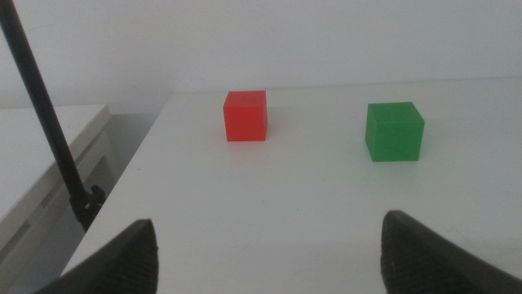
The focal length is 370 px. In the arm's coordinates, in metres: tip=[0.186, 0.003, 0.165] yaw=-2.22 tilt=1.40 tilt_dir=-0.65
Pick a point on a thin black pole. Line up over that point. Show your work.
Thin black pole: at (49, 122)
Where the gripper would land: below the picture
Offset right in the picture: about -0.256 m
Offset up in the picture: about 0.307 m
Picture right, in the arm's axes = (cos(yaw), sin(yaw)) = (cos(-2.22), sin(-2.22)) = (-0.605, -0.797)
Picture up, in the arm's axes = (-sin(yaw), cos(yaw)) = (0.797, -0.605)
Move = offset right * picture right + offset up * picture up = -0.256 * (-0.605, -0.797) + 0.307 * (0.797, -0.605) = (0.400, 0.018) m
New position = tip + move = (0.186, 0.003) + (0.400, 0.018) = (0.586, 0.021) m
Length of the move = sqrt(0.400^2 + 0.018^2) = 0.400 m
Lined up before the move (within 0.02 m)? 0.400 >= 0.02, so no
